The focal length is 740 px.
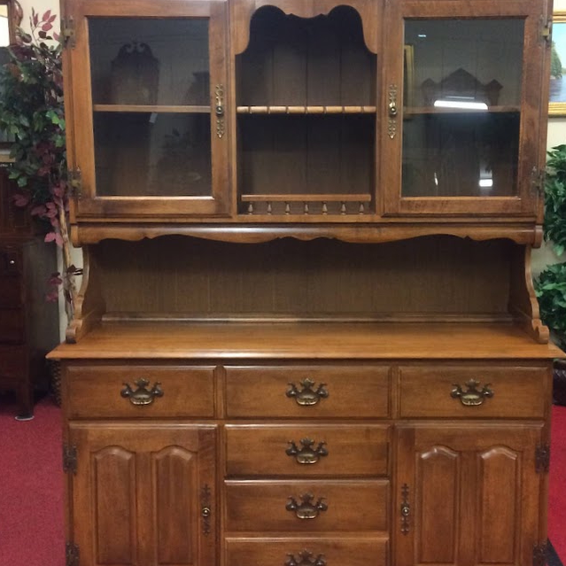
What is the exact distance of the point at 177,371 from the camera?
1998 mm

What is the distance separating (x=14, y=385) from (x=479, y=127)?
105 inches

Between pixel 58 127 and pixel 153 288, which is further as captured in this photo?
pixel 58 127

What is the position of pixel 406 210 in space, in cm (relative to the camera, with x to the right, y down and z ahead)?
(34, -20, 206)

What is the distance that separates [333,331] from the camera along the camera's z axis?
2232mm

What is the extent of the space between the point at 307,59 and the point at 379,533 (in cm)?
141

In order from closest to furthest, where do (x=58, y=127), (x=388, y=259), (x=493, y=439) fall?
(x=493, y=439), (x=388, y=259), (x=58, y=127)

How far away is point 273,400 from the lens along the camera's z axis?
2.01 metres

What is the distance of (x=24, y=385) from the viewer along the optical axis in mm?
3712

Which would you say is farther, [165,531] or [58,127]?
[58,127]

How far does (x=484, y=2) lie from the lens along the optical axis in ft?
6.48

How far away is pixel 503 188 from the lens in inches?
81.1

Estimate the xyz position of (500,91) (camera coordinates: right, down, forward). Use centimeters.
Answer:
(60, -53, 205)

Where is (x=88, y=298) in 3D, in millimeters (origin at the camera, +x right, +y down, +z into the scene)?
(-568, 46, 2197)

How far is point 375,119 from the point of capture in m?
2.11

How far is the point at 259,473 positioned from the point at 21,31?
2.69 metres

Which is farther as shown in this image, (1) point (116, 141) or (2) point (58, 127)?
(2) point (58, 127)

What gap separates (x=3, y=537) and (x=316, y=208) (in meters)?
1.61

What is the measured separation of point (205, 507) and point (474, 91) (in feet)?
4.50

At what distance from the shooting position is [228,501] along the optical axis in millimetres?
2046

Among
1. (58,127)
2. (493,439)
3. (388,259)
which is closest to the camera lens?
(493,439)

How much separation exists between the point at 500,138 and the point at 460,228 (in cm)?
28

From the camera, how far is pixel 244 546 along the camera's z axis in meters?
2.06
